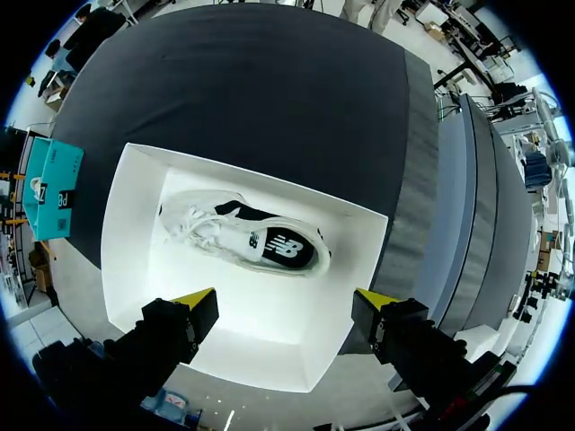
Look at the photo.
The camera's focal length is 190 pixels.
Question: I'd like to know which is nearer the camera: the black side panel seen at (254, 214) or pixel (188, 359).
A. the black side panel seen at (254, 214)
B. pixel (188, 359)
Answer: B. pixel (188, 359)

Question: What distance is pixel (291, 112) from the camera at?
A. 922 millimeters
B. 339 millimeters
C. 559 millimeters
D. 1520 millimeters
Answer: B. 339 millimeters

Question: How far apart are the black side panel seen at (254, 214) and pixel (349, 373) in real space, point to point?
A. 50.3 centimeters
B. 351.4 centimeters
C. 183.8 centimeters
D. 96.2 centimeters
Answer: A. 50.3 centimeters

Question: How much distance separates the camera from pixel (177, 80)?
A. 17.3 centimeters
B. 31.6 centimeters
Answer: B. 31.6 centimeters

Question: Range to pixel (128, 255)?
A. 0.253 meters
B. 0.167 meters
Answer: A. 0.253 meters

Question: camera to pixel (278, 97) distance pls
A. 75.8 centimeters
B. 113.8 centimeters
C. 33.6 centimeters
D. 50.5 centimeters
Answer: C. 33.6 centimeters

